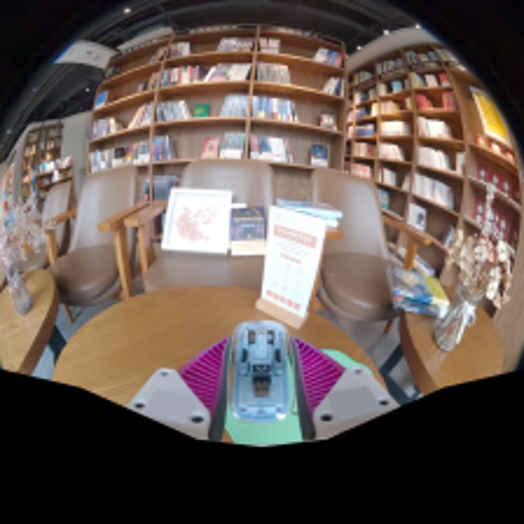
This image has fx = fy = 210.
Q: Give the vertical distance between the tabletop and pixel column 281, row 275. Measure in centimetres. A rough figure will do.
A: 9 cm
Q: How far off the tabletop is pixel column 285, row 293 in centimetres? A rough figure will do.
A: 6 cm
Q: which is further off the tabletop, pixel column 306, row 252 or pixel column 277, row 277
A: Pixel column 306, row 252
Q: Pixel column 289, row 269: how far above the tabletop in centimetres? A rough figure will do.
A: 11 cm
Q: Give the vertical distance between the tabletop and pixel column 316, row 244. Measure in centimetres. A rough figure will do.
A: 17 cm
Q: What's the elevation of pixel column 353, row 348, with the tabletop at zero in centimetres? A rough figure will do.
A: 0 cm
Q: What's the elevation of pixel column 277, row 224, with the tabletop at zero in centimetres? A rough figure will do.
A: 19 cm
